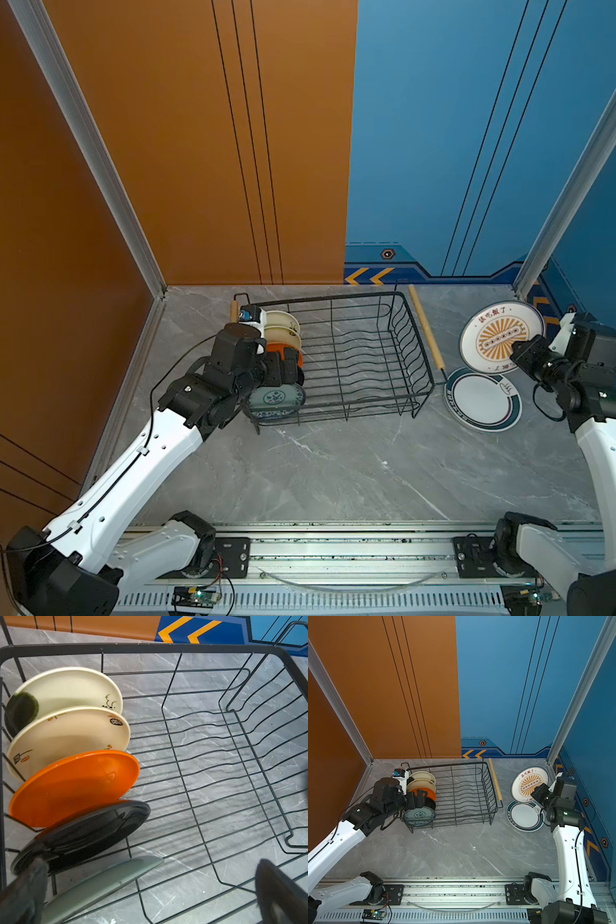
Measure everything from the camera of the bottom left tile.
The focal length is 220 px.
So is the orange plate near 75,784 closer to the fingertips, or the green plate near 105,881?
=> The green plate
